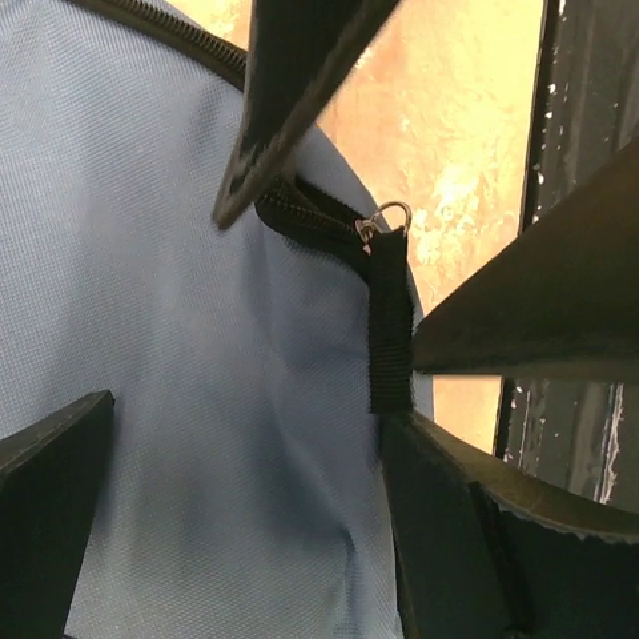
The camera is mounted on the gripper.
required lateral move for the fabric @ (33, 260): Left.
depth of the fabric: 15.3cm.
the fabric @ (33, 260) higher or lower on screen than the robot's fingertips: Higher.
